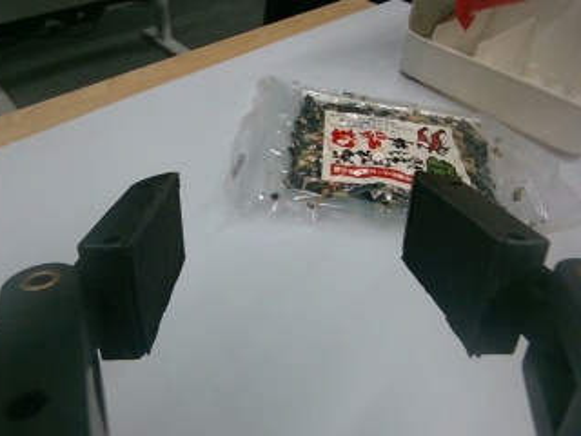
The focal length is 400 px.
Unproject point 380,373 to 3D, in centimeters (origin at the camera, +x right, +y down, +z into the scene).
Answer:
(5.1, 8.8, 22.6)

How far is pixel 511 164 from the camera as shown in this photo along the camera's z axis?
34.8cm

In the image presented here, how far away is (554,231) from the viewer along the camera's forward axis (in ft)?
1.02

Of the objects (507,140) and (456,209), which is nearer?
(456,209)

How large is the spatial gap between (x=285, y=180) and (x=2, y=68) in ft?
6.02

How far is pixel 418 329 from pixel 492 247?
0.610 ft

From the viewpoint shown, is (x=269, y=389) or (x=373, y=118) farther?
(x=373, y=118)

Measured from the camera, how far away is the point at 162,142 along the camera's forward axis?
0.34 meters

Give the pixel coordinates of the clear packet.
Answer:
(384, 153)

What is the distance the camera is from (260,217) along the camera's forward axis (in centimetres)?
29.4

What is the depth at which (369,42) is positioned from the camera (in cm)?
51.9

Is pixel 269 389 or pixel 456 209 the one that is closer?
pixel 456 209

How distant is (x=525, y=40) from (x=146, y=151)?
444mm

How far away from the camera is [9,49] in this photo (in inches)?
65.78

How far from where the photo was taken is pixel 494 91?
398 millimetres

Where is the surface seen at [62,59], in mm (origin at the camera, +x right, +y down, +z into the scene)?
(-999, -697, 1665)

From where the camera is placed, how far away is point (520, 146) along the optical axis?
0.36 meters

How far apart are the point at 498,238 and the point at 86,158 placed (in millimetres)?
321
